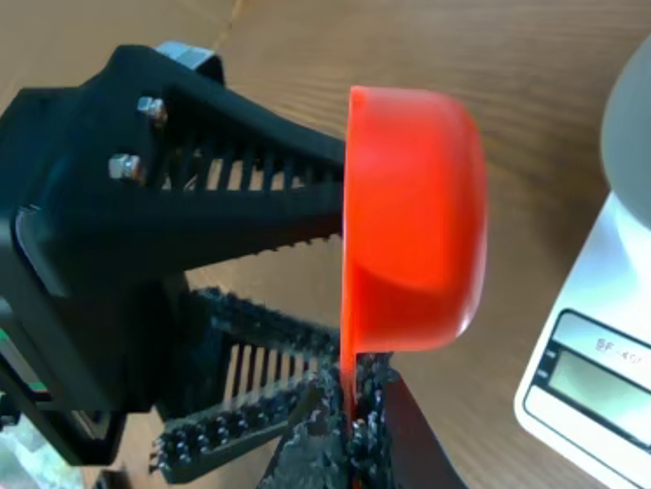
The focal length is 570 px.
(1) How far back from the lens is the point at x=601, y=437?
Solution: 25 cm.
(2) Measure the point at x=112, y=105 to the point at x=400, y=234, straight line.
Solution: 7 cm.
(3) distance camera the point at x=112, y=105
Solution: 12 cm.
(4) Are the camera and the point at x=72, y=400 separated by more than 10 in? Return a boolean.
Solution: False
